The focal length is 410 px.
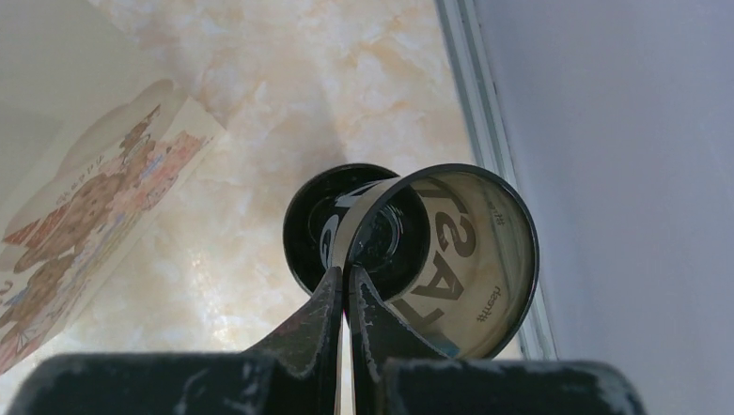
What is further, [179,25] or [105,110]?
[179,25]

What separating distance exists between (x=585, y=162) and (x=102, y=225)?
353 mm

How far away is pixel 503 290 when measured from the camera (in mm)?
172

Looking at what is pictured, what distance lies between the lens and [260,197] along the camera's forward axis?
0.355 m

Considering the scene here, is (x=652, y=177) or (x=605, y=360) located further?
(x=605, y=360)

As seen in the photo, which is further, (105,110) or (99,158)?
(99,158)

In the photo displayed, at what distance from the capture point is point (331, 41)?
1.191 ft

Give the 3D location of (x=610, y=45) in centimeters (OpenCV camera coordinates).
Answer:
(16.7, -11.1, 28.2)

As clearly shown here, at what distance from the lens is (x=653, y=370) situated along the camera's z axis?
331mm

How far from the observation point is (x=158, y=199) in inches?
12.39

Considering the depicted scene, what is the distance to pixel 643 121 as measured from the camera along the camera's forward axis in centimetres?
27.5

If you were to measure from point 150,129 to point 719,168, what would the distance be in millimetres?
314

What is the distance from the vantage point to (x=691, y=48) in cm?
23.4

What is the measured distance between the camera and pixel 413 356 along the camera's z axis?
73mm

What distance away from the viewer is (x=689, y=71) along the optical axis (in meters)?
0.238

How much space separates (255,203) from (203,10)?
166 mm

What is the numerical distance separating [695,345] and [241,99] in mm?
395

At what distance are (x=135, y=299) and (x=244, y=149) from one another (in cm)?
15.6

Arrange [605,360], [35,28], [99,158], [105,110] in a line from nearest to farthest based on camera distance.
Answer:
1. [35,28]
2. [105,110]
3. [99,158]
4. [605,360]

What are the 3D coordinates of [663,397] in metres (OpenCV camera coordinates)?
(0.241, 0.155, 0.329)

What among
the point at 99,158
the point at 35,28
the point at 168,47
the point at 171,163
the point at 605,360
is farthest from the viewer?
the point at 605,360

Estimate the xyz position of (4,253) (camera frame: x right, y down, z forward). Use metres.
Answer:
(-0.138, 0.018, 0.150)

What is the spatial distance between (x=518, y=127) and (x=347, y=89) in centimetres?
17.1
